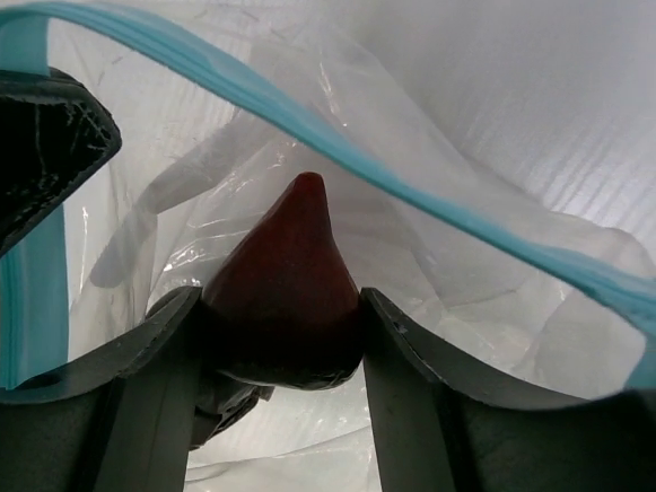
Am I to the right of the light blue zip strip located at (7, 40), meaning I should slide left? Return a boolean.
True
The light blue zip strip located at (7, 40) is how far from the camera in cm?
6.1 cm.
